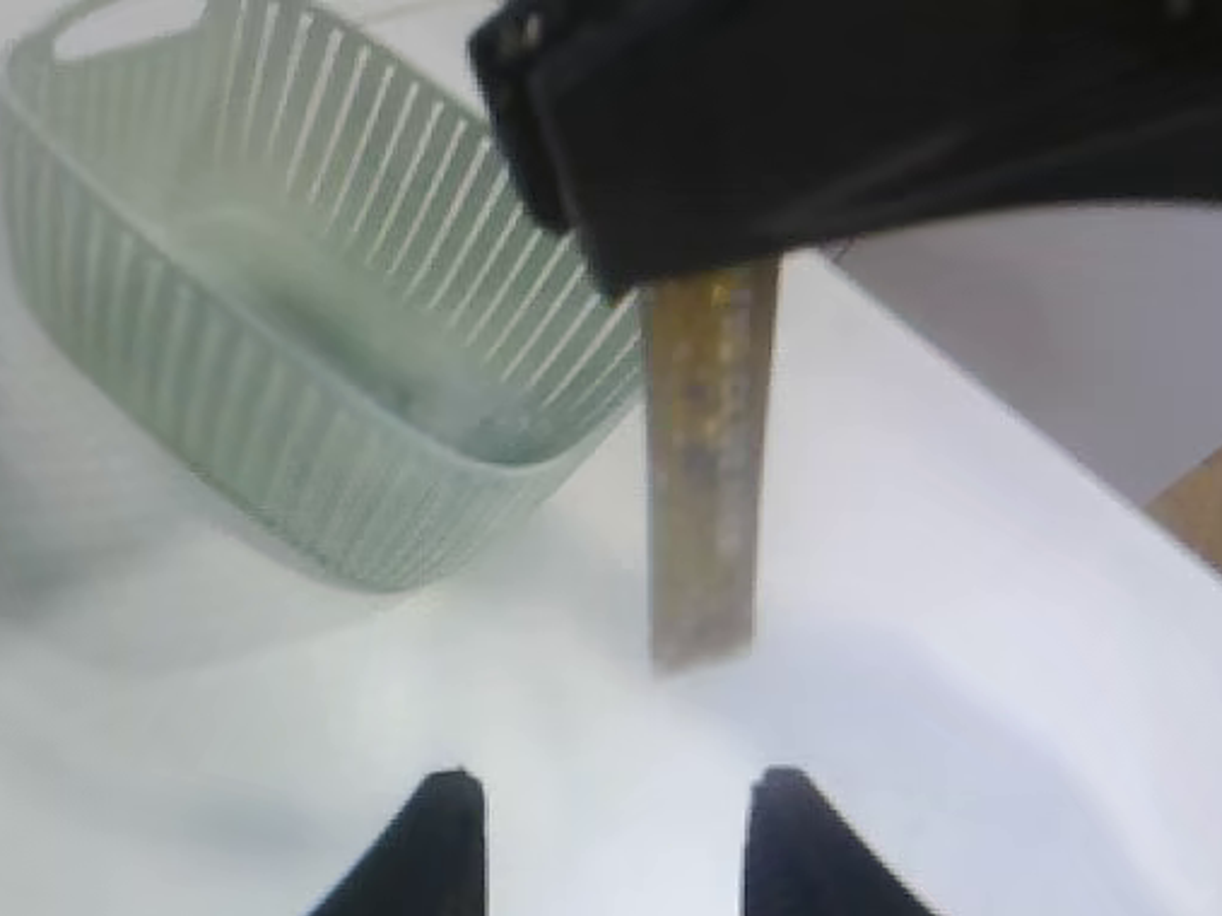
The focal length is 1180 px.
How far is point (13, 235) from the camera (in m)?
0.381
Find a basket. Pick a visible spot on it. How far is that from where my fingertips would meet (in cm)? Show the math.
Where the fingertips would meet: pixel (619, 851), depth ≈ 12.0 cm
Basket: pixel (283, 410), depth ≈ 35.0 cm
Forward = object depth - fingertip depth = 35.0 - 12.0 = 23.0 cm
Right of the fingertips ≈ -9.5 cm
Down from the fingertips ≈ -7.0 cm
Straight-line distance = √(forward² + right² + down²) = √(23.0² + (-9.5)² + (-7.0)²) = 25.9 cm
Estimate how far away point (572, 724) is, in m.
0.414
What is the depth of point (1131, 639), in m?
0.600
